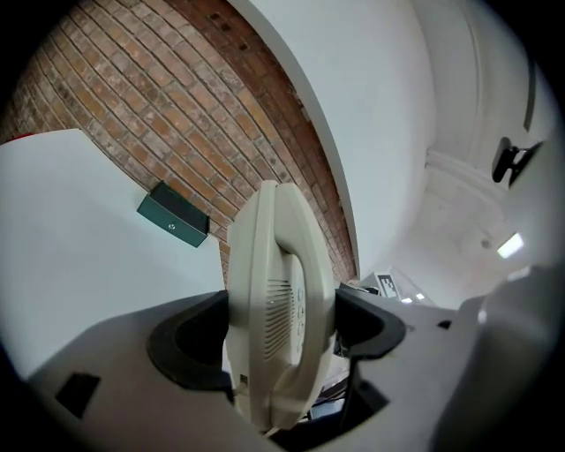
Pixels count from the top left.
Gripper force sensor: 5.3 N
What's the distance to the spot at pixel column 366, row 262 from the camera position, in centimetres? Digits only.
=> 166.2
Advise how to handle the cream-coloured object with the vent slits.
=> Keep a steady, moderate grip on its sides and move it slowly so it doesn't slip or knock into anything.
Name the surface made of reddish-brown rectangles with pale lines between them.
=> It is a brick wall.
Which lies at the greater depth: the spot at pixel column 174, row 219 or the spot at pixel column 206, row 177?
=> spot at pixel column 206, row 177
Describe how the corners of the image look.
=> The corners are dark and rounded off, as is typical of a wide fisheye lens.
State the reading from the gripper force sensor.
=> The gripper force sensor reads 5.3 N.
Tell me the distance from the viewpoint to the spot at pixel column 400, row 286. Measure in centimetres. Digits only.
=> 214.6
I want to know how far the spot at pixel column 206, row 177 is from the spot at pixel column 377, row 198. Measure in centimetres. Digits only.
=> 107.1
